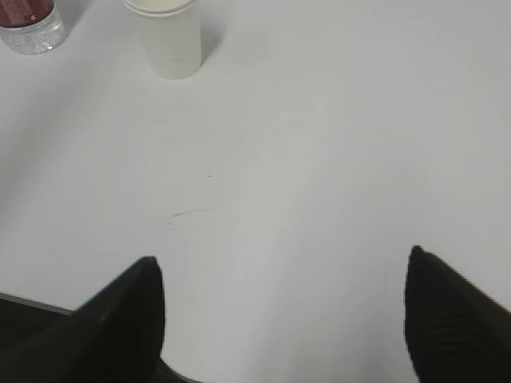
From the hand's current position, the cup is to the left.
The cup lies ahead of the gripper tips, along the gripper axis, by 346 mm.
